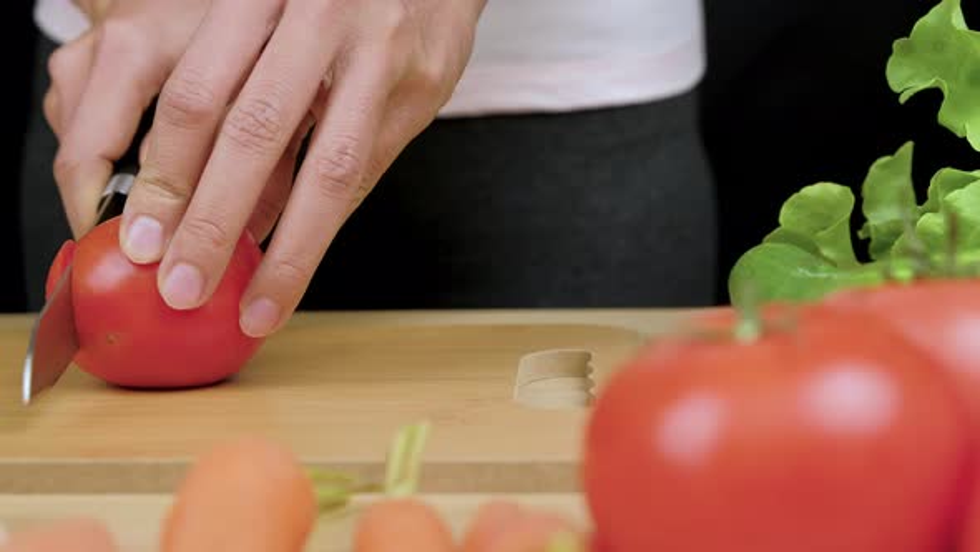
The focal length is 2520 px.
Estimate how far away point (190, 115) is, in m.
0.89
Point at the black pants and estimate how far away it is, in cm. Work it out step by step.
Location: (495, 216)
Edge pixels: (22, 216), (715, 211)
Apparent span = √((715 - 22)² + (216 - 211)²) = 693 px
Real span ≈ 30.6 cm
Depth = focal length × real span / apparent span = 2520 × 30.6 / 693 = 111.3 cm
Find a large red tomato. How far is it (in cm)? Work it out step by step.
Location: (148, 321)
Edge pixels: (47, 281), (254, 351)
Apparent span = √((254 - 47)² + (351 - 281)²) = 219 px
Real span ≈ 7.8 cm
Depth = focal length × real span / apparent span = 2520 × 7.8 / 219 = 89.8 cm
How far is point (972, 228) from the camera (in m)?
0.86
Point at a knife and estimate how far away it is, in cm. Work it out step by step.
Location: (58, 306)
Edge pixels: (25, 403), (155, 100)
Apparent span = √((155 - 25)² + (403 - 100)²) = 330 px
Real span ≈ 11.6 cm
Depth = focal length × real span / apparent span = 2520 × 11.6 / 330 = 88.6 cm
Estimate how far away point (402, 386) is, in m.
0.91
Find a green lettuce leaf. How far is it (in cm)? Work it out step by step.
Location: (887, 202)
Edge pixels: (876, 260), (906, 143)
Apparent span = √((906 - 876)² + (260 - 143)²) = 121 px
Real span ≈ 4.2 cm
Depth = focal length × real span / apparent span = 2520 × 4.2 / 121 = 87.5 cm
